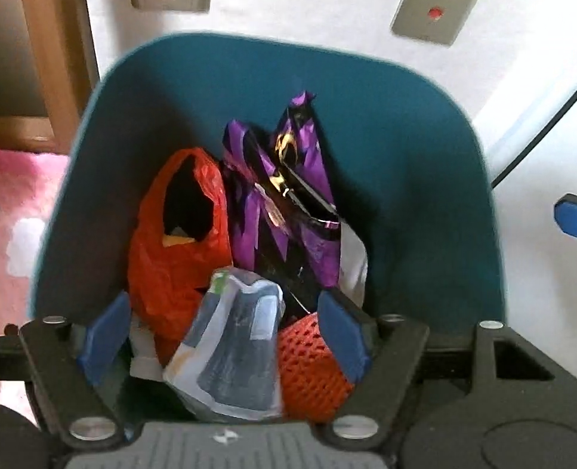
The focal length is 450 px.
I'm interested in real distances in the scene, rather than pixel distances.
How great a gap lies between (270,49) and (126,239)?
172 millimetres

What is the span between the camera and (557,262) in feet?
1.748

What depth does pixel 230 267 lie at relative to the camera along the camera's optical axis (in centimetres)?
36.2

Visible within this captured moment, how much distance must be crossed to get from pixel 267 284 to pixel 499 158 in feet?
1.626

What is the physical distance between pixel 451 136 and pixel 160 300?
0.243 metres

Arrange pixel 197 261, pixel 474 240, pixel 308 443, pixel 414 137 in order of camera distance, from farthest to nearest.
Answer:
pixel 197 261 → pixel 414 137 → pixel 474 240 → pixel 308 443

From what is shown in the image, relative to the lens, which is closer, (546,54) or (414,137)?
(414,137)

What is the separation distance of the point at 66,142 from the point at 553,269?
0.643 m

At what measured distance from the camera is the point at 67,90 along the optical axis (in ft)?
1.272

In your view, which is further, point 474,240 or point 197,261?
point 197,261

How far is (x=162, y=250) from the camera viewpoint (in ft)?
1.177

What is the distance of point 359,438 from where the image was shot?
0.200 ft

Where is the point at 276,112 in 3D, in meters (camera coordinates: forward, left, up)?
(0.322, 0.008, 0.090)

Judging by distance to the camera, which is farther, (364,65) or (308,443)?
(364,65)

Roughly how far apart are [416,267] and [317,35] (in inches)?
12.67

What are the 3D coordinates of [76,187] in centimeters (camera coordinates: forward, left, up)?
(20.6, 10.6, 2.2)

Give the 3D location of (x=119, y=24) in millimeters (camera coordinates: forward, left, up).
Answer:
(464, 199, 250)

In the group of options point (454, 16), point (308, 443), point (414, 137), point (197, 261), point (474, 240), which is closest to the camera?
point (308, 443)

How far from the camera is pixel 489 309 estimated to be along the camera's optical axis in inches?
9.06

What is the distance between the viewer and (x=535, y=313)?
56.7cm

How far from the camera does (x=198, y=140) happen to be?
0.343 meters

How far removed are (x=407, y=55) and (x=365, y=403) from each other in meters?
0.546

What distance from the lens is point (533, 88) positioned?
53.3 cm
